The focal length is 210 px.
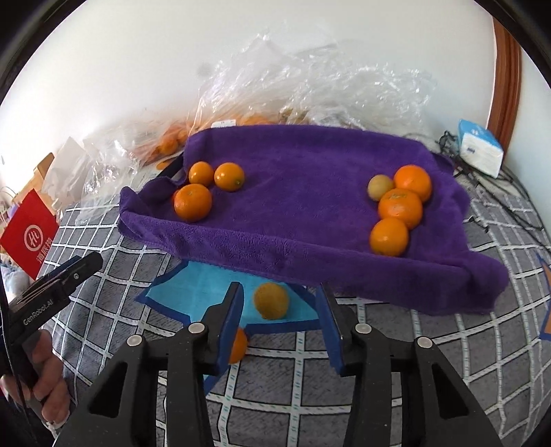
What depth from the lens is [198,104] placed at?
0.328 metres

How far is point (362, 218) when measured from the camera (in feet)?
0.605

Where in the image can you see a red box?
[29, 234]

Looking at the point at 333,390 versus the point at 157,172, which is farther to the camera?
the point at 157,172

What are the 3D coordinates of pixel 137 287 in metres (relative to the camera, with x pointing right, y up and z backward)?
(-0.135, -0.051, -0.165)

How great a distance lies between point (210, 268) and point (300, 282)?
3.05 inches

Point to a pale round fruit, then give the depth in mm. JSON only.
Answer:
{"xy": [380, 187], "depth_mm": 184}

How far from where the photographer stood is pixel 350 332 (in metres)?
0.074

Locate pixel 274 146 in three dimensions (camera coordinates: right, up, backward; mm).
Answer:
(-7, 125, -284)

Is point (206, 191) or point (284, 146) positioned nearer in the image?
point (206, 191)

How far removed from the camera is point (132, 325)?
0.138m

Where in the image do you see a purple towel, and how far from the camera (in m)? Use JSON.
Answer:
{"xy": [310, 165], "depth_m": 0.251}

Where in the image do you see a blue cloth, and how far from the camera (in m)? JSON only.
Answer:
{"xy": [192, 292], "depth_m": 0.160}

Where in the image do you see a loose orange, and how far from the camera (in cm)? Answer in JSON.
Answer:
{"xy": [270, 301], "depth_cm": 13.2}

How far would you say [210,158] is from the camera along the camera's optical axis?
28.6 centimetres

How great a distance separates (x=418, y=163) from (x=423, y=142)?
0.383ft

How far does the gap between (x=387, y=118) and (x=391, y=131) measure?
0.031 metres

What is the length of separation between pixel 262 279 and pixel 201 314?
56mm

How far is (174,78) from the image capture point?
1.079 feet

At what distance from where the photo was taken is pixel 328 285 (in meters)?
0.107

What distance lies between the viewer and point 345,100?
0.951ft

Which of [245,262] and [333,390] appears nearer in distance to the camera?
[333,390]

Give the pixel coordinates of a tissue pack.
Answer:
[480,148]
